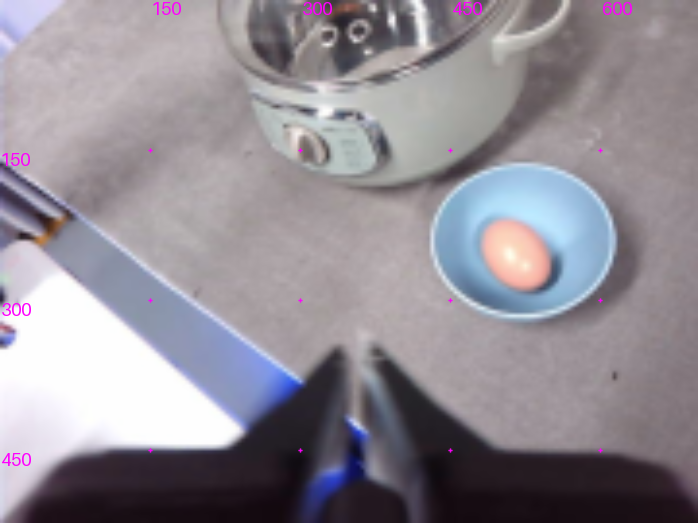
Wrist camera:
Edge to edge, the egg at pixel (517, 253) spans 6 centimeters.
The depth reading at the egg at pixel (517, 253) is 36 centimeters.
